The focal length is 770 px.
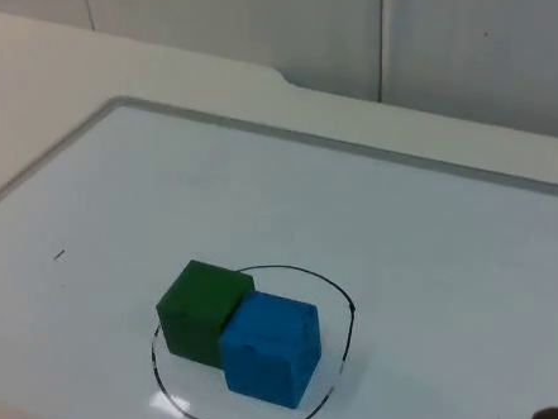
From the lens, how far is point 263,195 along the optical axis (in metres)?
0.680

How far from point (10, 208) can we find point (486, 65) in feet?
1.521

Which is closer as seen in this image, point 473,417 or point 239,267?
point 473,417

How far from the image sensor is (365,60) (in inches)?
32.10

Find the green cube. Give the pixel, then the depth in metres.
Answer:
[204,305], 0.506 metres

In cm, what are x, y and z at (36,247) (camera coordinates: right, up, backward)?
(-20.3, -3.2, -65.0)

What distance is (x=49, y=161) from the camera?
0.757 metres

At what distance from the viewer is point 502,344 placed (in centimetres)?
52.3

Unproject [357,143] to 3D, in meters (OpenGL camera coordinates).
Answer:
(0.074, 0.062, -0.733)

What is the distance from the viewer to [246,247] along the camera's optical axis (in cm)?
62.7

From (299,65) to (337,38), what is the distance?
60mm

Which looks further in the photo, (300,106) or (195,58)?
(195,58)

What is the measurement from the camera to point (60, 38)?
3.203 feet

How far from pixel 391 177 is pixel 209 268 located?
0.223 meters

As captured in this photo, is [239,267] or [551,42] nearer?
[239,267]

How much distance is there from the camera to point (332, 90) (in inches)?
33.84

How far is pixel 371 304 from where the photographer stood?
0.563 metres

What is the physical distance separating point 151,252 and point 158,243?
0.012 m
